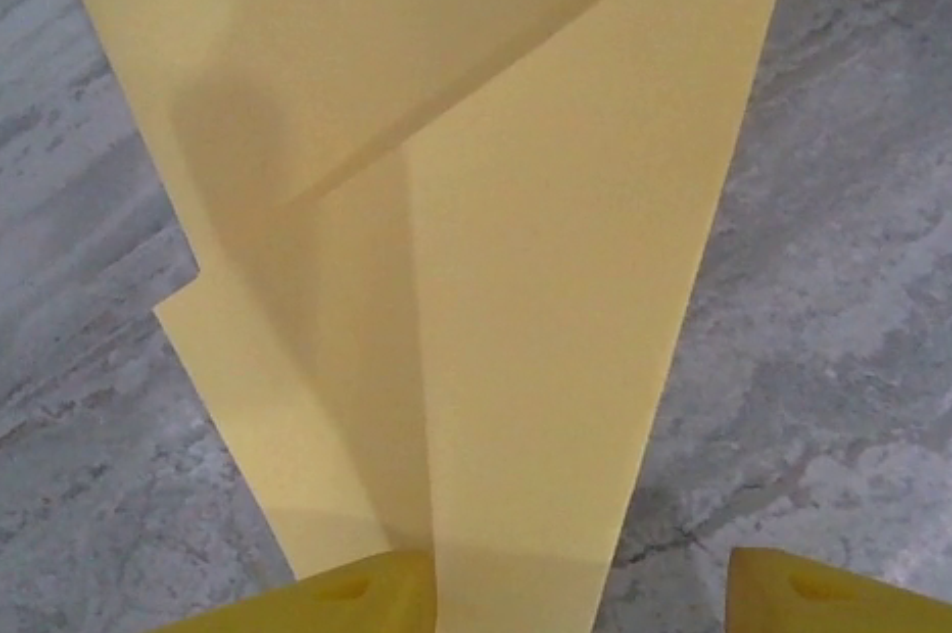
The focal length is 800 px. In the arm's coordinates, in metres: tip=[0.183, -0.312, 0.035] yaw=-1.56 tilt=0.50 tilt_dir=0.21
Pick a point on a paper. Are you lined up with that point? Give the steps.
Paper: at (454, 213)
Spot straight below the gripper: (590, 555)
Gap right in the picture ~ -0.019 m
Gap up in the picture ~ 0.047 m
Picture right, in the arm's axes = (cos(yaw), sin(yaw)) = (cos(-1.56), sin(-1.56)) = (0.011, -1.000)
Picture up, in the arm's axes = (-sin(yaw), cos(yaw)) = (1.000, 0.011)
Move = gap right * picture right + gap up * picture up = -0.019 * (0.011, -1.000) + 0.047 * (1.000, 0.011) = (0.047, 0.020) m
Goal = tip + move = (0.183, -0.312) + (0.047, 0.020) = (0.230, -0.292) m
Distance to move = sqrt(0.047**2 + 0.020**2) = 0.051 m
Lined up (within 0.02 m)? 0.051 >= 0.02, so no
